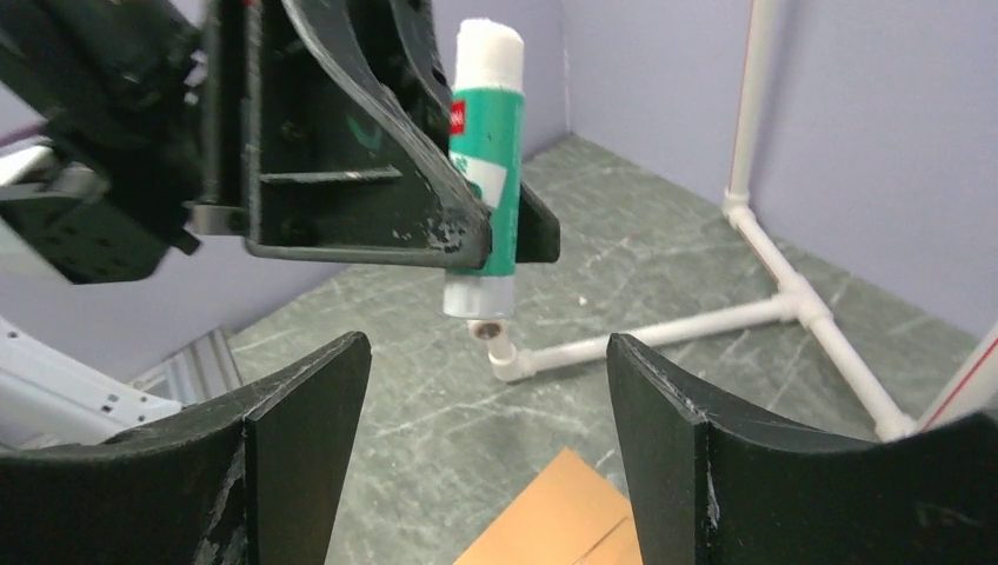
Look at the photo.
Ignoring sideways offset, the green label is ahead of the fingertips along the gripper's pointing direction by 3.2 cm.
